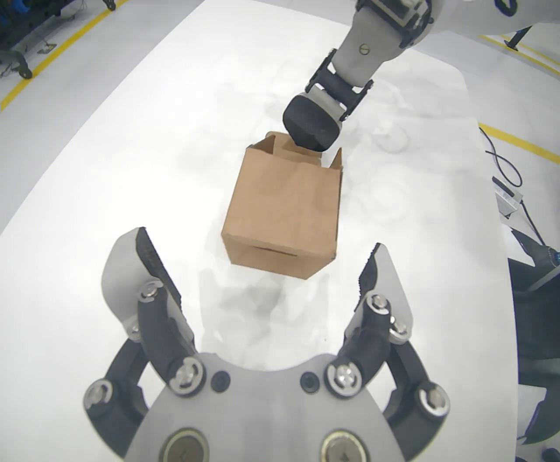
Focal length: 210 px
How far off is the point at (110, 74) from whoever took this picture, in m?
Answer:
1.219 m.
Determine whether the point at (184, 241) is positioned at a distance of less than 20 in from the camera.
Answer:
Yep.
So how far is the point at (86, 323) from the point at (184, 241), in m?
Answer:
0.114 m.
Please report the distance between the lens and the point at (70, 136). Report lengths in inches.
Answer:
40.3 in.
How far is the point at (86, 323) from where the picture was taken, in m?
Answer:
0.182 m.
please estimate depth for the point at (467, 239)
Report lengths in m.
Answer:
0.264 m.
